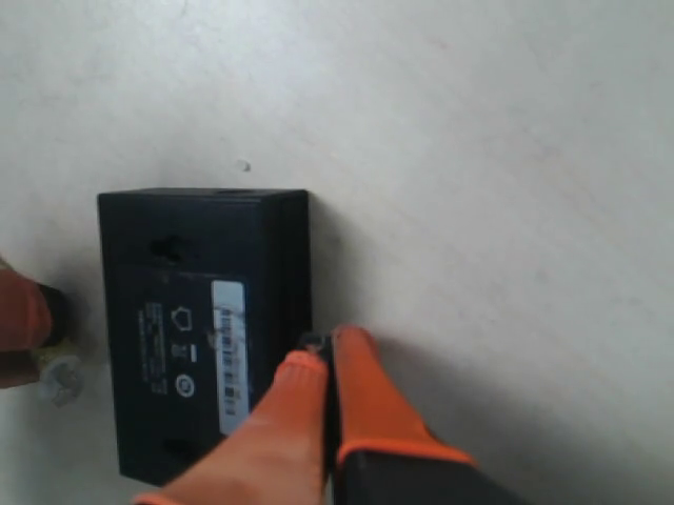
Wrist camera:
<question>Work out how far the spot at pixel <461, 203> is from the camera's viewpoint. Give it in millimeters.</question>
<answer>118 millimeters</answer>
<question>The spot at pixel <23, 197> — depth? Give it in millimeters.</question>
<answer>185 millimeters</answer>
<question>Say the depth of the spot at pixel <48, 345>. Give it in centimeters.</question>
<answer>17.3 centimeters</answer>
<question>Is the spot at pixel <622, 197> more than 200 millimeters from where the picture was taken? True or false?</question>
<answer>false</answer>
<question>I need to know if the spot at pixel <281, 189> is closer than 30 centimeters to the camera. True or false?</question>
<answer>true</answer>
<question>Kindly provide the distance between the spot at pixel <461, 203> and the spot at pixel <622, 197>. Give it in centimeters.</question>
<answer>3.2 centimeters</answer>
